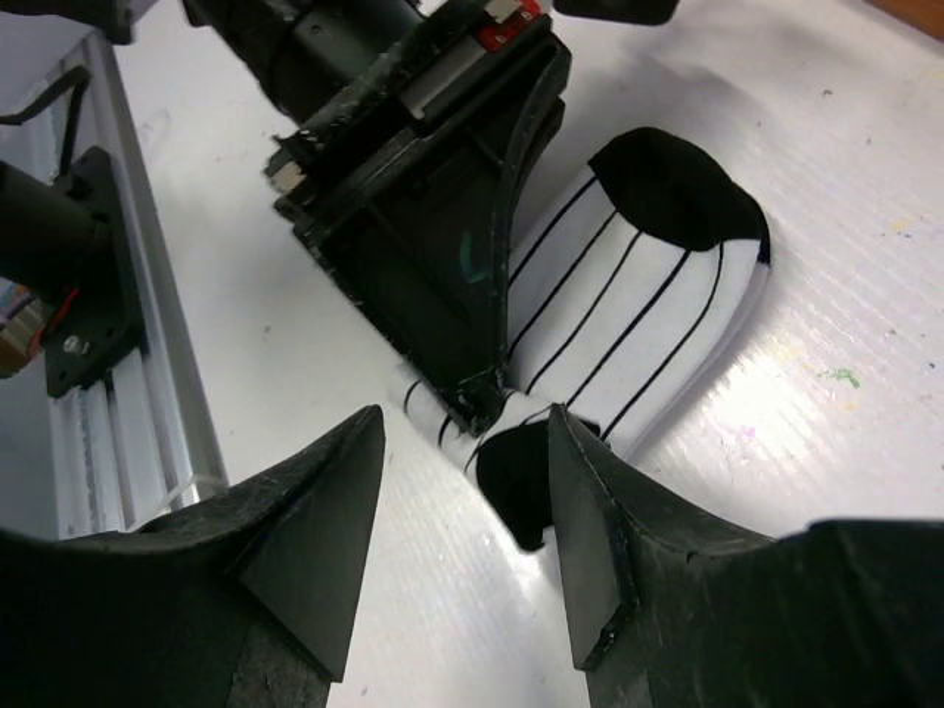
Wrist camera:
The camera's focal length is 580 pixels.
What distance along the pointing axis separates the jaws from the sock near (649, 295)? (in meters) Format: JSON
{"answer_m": 0.051}
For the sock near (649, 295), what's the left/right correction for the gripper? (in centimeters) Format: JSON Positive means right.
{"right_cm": 5.8}
